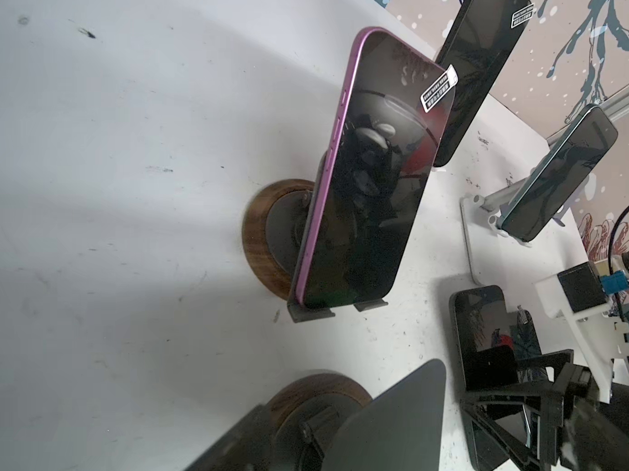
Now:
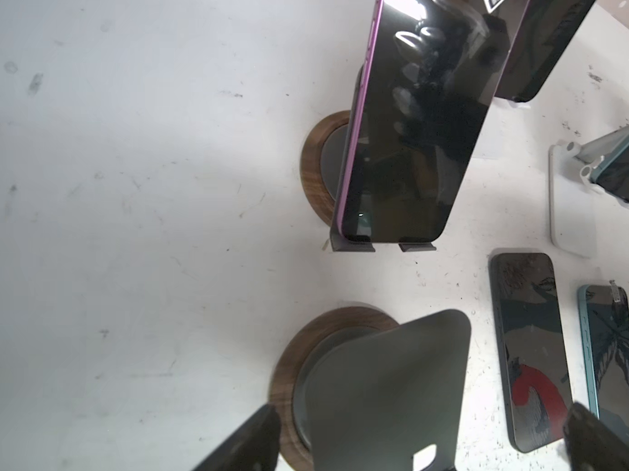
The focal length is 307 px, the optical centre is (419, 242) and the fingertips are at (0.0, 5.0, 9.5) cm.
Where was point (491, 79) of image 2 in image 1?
[428, 160]
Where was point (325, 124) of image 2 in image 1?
[266, 194]
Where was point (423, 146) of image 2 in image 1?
[378, 218]
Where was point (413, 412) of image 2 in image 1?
[405, 463]
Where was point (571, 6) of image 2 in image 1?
[469, 96]
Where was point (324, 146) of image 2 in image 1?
[268, 216]
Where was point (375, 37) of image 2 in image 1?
[340, 131]
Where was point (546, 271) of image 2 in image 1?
[473, 306]
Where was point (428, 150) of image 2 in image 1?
[383, 221]
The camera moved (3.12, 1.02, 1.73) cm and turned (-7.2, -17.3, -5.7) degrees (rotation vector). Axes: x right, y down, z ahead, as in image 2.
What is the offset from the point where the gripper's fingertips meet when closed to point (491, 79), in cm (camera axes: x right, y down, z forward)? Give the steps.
Same point in image 1: (428, 160)
Lens distortion: small
Corrected for the turn = (428, 160) rotated by (7.2, 17.3, 5.7) degrees = (539, 116)
Parallax in x = 539 - 491 = 48 px
Pixels from centre = 539 - 419 = 120 px
Depth = (focal length × move right - pixels from centre × move ahead) / parallax = (307 × 3.12 - 120 × 1.73) / 48 = (957.84 - 207.6) / 48 = 750.24 / 48 = 15.6 cm
Right of the camera ≈ 3.7 cm
Down from the camera ≈ -7.7 cm
From the fingertips = (right, down, depth) - fingertips = (3.7, -7.7, 15.6) - (0.0, 5.0, 9.5) = (3.7, -12.7, 6.1) cm
If I closed now, would that point be between the fingertips? no
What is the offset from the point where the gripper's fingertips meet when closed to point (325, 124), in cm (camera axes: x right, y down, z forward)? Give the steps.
Same point in image 1: (266, 194)
Lens distortion: small
Corrected for the turn = (266, 194) rotated by (7.2, 17.3, 5.7) degrees = (373, 150)
Parallax in x = 373 - 325 = 48 px
Pixels from centre = 373 - 419 = -46 px
Depth = (focal length × move right - pixels from centre × move ahead) / parallax = (307 × 3.12 - (-46) × 1.73) / 48 = (957.84 - (-79.58)) / 48 = 1037.42 / 48 = 21.6 cm
Right of the camera ≈ -6.7 cm
Down from the camera ≈ -7.8 cm
From the fingertips = (right, down, depth) - fingertips = (-6.7, -7.8, 21.6) - (0.0, 5.0, 9.5) = (-6.7, -12.8, 12.1) cm
If I closed now, would that point be between the fingertips? no
